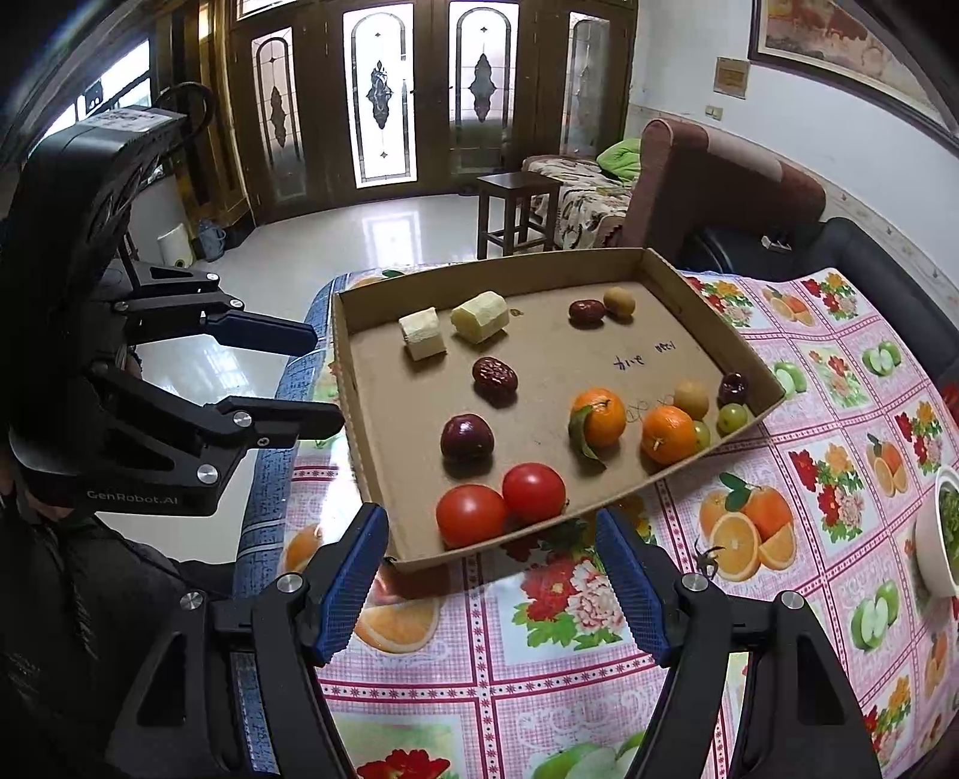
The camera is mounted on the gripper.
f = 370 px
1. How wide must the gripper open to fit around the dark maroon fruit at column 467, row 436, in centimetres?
about 2.9 cm
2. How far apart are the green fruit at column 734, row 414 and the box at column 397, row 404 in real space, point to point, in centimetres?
about 23.6 cm
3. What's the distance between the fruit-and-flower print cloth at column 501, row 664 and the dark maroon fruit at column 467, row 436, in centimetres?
about 12.0 cm
